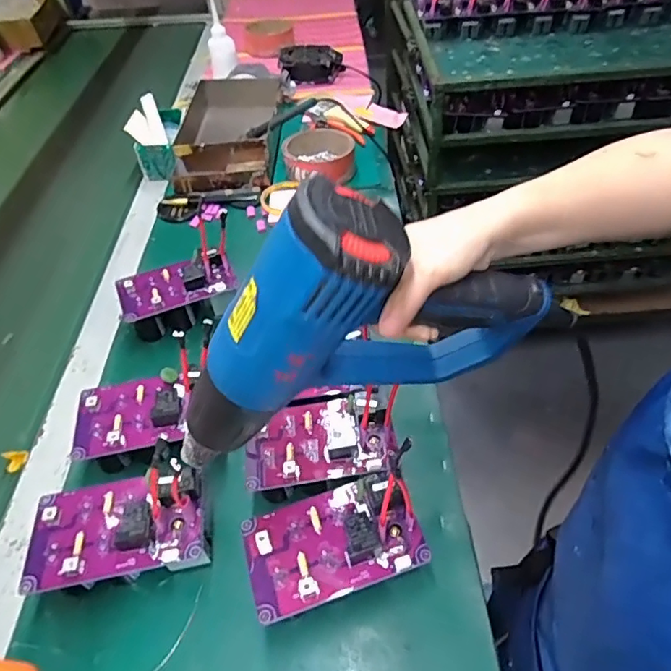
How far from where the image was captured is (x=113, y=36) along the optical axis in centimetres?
152.3

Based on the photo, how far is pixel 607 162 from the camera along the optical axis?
348 millimetres

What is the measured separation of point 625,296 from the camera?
148.5 centimetres

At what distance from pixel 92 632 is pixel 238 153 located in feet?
2.31

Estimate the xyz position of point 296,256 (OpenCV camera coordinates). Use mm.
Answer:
(-20, -42, 279)

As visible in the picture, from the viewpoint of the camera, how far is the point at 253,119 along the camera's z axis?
3.383 feet

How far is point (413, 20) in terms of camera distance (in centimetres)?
123.8

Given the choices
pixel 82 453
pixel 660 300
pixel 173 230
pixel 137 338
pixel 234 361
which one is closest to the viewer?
pixel 234 361

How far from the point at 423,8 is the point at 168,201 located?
0.76 metres

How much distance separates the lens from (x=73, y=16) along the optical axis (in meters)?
1.52

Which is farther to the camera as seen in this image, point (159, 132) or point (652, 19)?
point (652, 19)

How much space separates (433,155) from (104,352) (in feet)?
2.62

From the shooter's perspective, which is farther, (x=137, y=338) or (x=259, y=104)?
(x=259, y=104)

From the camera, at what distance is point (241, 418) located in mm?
380

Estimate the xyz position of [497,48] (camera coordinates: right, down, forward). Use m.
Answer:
(0.359, -0.637, 1.150)

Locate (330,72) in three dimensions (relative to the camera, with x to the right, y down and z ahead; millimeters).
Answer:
(-10, -586, 1176)

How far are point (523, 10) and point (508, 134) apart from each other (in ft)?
1.05

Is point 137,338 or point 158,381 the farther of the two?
point 137,338

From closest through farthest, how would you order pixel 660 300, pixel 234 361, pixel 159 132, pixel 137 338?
pixel 234 361 < pixel 137 338 < pixel 159 132 < pixel 660 300

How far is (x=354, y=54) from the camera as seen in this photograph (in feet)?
4.20

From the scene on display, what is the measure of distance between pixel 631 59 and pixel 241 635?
4.029 ft

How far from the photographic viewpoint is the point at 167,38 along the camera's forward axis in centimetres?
156.0

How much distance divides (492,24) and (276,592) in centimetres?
124.6
